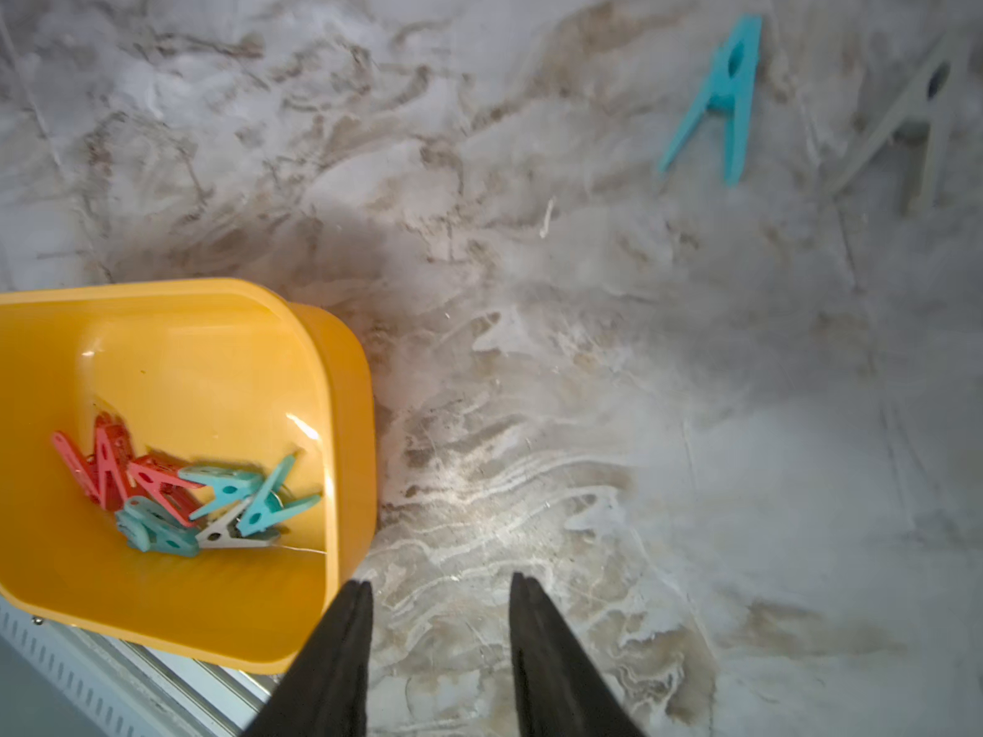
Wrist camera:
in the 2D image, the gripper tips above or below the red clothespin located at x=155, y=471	below
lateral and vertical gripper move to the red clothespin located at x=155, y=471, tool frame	183 mm left / 87 mm down
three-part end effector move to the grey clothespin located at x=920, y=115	168 mm right / 95 mm up / 107 mm forward
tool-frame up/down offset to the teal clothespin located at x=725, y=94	103 mm up
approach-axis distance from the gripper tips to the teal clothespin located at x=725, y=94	127 mm
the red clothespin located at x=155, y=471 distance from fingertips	248 mm
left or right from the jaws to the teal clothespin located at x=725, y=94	right
